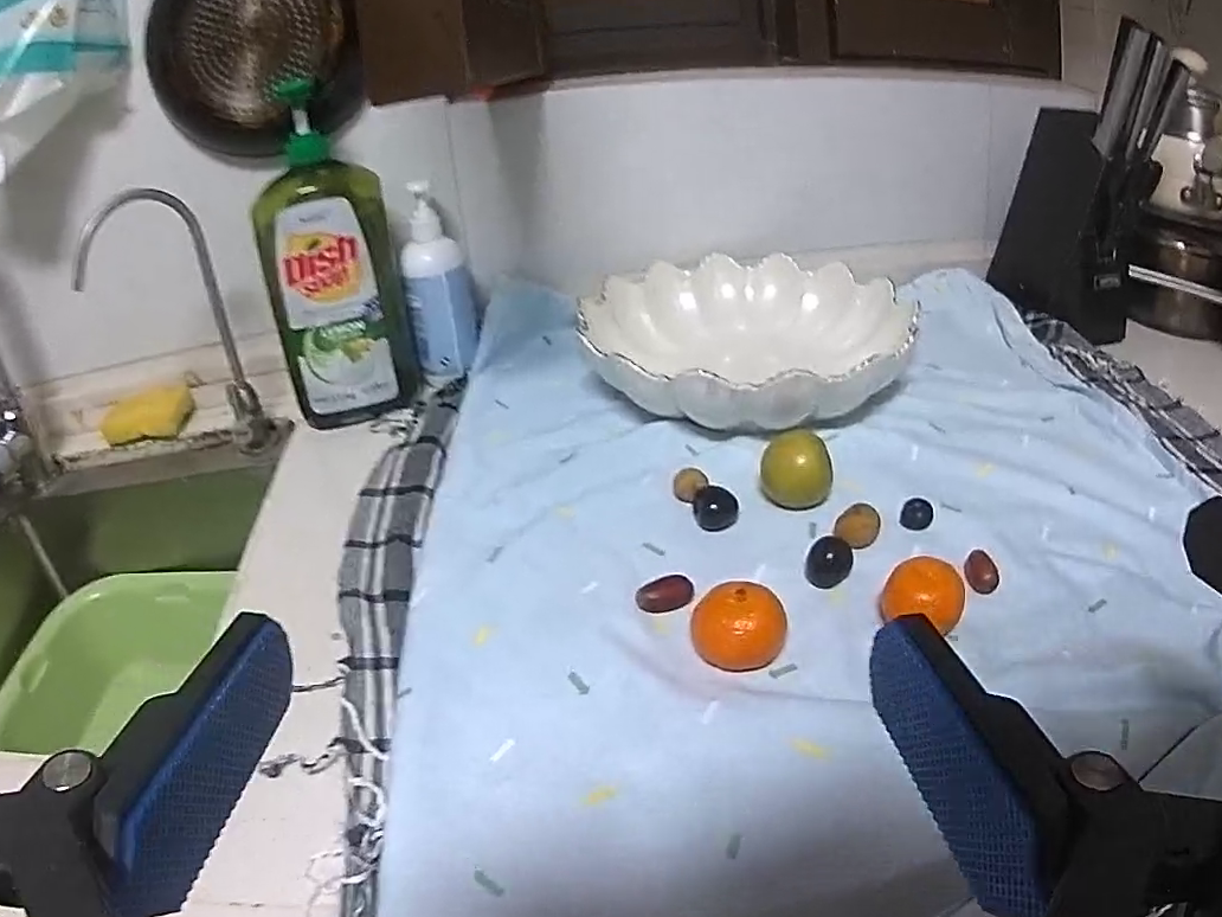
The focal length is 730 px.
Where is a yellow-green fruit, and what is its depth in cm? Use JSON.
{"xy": [796, 466], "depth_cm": 43.0}
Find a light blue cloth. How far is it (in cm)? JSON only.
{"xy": [637, 845], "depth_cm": 25.3}
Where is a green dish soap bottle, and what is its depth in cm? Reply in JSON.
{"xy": [322, 230], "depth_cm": 53.7}
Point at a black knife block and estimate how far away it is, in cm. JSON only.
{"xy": [1059, 257], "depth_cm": 60.1}
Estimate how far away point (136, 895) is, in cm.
5.8
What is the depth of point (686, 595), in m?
0.381
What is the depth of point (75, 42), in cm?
46.3
